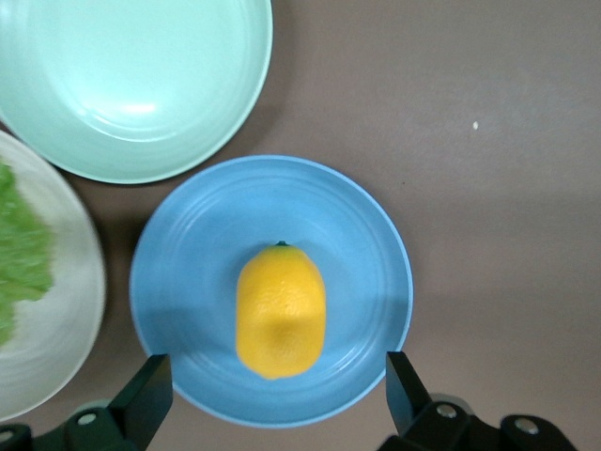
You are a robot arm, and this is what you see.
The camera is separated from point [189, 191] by 10 inches.
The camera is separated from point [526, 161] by 10 inches.
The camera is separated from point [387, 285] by 10 inches.
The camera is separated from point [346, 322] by 11 inches.
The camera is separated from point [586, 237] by 11 inches.
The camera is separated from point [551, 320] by 11 inches.
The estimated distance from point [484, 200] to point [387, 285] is 4 inches.
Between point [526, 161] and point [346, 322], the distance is 7 inches.
